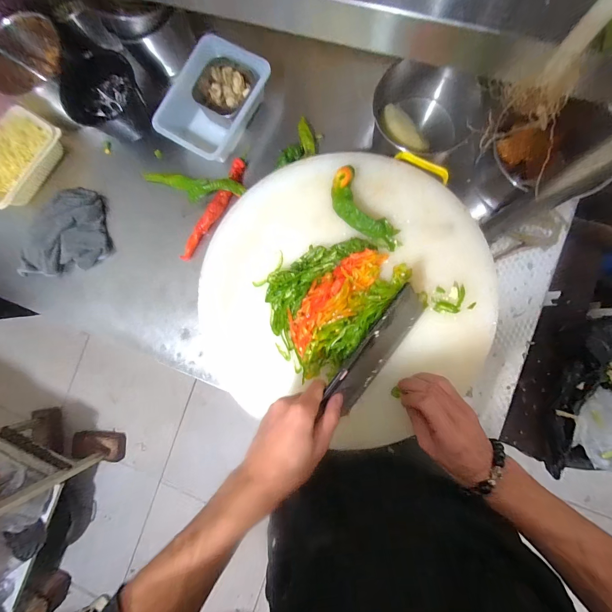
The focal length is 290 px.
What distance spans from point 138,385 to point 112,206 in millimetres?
1105

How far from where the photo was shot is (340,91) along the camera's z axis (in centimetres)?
55.6

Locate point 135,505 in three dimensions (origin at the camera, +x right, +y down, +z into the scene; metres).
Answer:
(-0.789, 0.923, 1.351)

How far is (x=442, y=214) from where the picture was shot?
15.98 inches

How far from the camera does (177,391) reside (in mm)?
1380

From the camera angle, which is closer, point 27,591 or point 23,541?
point 23,541

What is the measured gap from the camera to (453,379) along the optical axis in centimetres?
41.0

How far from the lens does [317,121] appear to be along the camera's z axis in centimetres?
60.1

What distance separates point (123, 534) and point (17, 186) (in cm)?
151.5

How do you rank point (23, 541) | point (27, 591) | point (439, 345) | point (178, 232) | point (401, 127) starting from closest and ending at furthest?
point (439, 345)
point (401, 127)
point (178, 232)
point (23, 541)
point (27, 591)

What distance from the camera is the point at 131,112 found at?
59.1 cm

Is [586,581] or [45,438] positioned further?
[45,438]

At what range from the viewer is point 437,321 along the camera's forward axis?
1.325ft

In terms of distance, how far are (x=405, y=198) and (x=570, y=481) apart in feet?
4.990

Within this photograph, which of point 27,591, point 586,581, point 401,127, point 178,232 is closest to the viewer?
point 586,581

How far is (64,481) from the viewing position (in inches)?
44.32

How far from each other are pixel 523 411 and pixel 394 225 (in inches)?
22.17

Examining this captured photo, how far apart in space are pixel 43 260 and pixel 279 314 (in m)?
0.522

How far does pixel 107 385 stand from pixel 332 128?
1.550 meters

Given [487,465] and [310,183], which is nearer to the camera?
[487,465]

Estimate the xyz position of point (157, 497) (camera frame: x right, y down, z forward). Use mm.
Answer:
(-676, 872, 1335)

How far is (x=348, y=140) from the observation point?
59.1 centimetres

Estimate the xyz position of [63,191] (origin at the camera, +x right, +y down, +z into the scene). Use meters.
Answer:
(-0.494, -0.234, 0.597)
